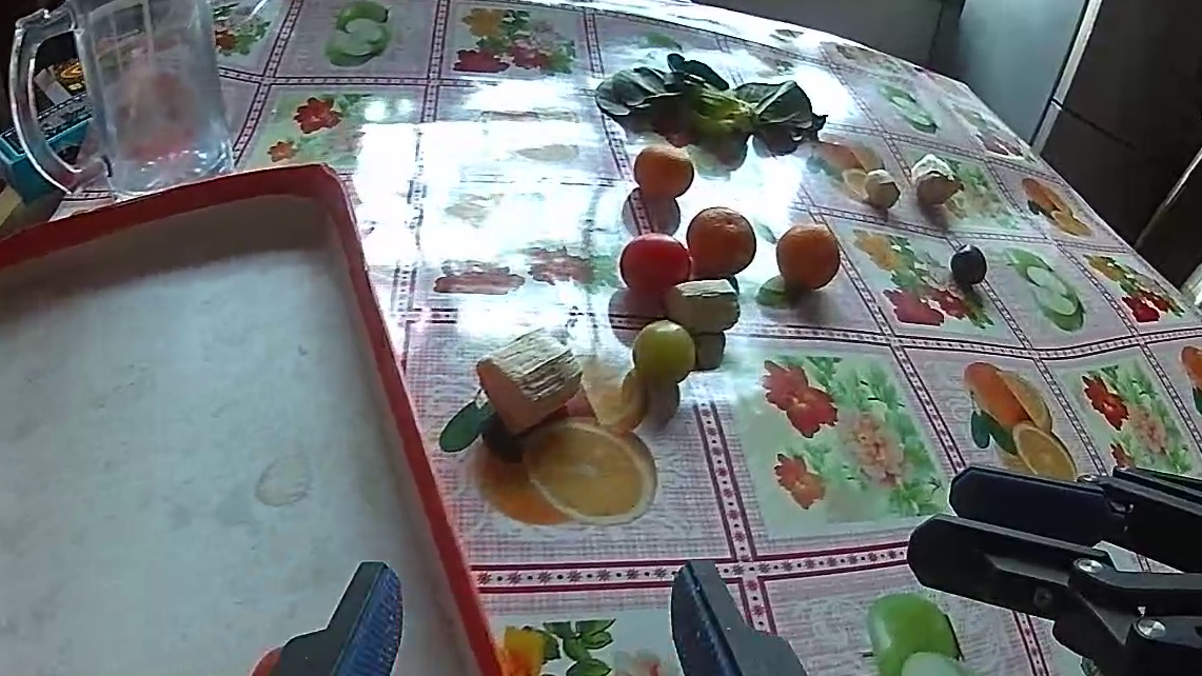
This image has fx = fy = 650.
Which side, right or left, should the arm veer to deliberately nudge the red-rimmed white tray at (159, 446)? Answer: Left.
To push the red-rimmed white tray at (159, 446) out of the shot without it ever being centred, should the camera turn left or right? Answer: Right.
